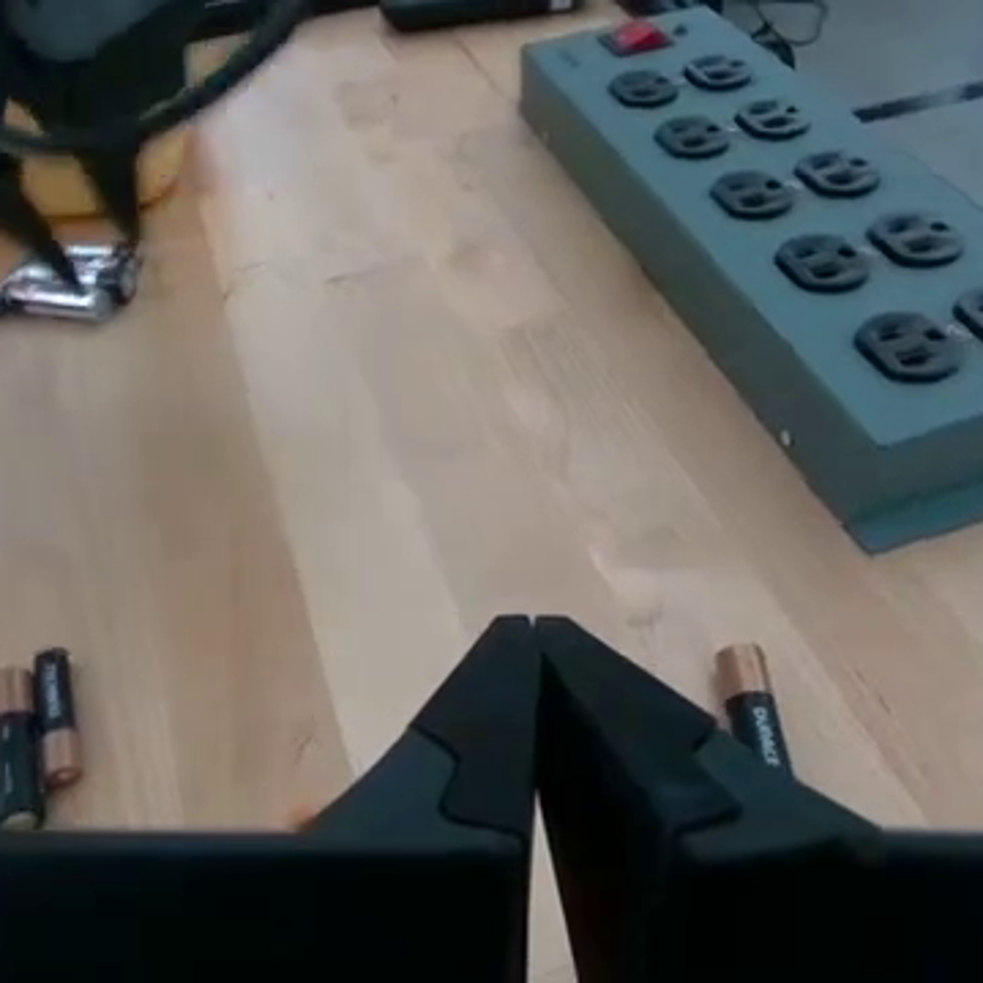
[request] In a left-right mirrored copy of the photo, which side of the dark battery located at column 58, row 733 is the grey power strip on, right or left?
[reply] Left
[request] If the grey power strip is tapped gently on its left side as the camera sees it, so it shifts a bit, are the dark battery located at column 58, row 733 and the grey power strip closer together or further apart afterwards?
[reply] Further apart
